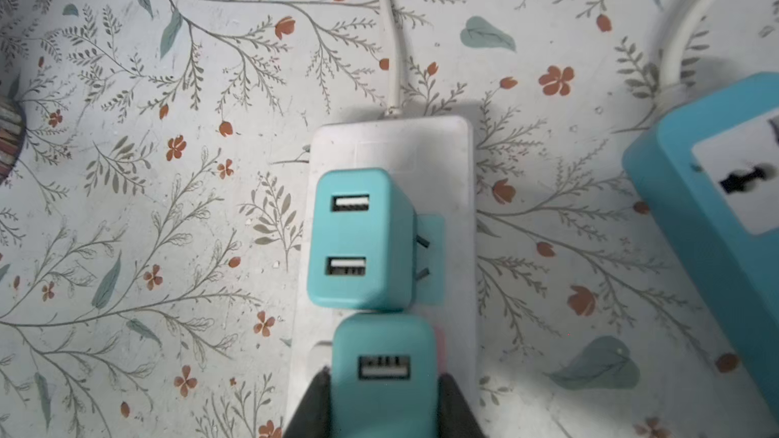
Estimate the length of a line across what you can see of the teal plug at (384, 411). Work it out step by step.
True size ≈ 2.4 cm
Endpoints: (331, 411), (436, 411)
Size in pixels = 436 − 331 = 105 px
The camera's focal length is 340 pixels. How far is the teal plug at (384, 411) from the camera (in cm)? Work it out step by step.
Depth = focal length × true size / size in pixels = 340 × 2.4 / 105 = 7.8 cm
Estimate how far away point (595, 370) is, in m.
0.142
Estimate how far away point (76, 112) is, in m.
0.266
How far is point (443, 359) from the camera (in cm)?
13.0
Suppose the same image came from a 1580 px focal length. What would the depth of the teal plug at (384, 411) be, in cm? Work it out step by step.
Depth = focal length × true size / size in pixels = 1580 × 2.4 / 105 = 36.1 cm
